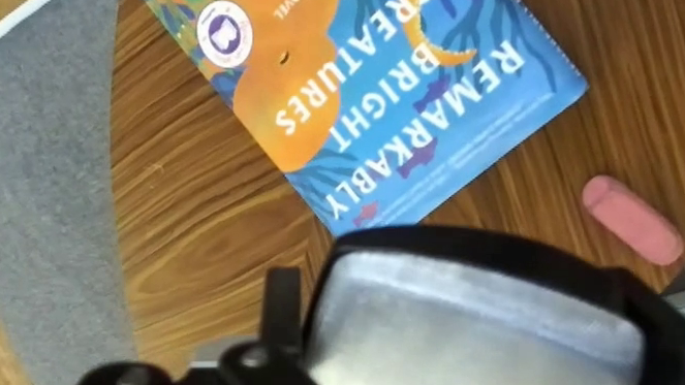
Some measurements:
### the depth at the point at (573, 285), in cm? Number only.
13.5

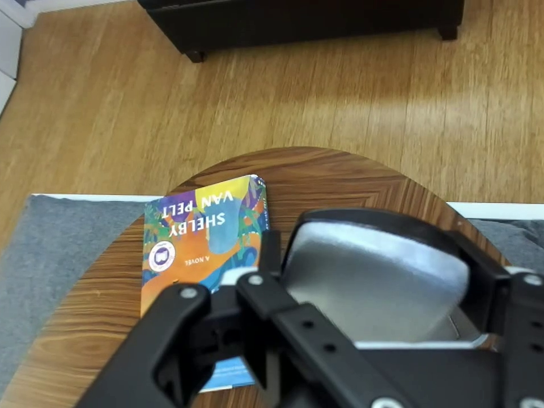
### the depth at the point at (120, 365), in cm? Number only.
8.8

